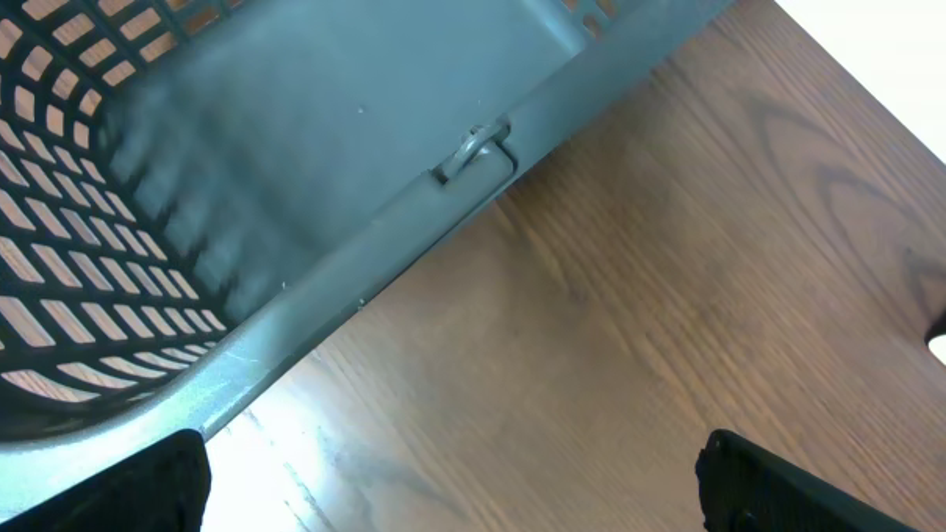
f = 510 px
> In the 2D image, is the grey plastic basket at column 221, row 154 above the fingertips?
Yes.
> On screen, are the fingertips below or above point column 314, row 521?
In the photo, the fingertips are above point column 314, row 521.
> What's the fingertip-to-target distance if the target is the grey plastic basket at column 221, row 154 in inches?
Close to 14.4 in.
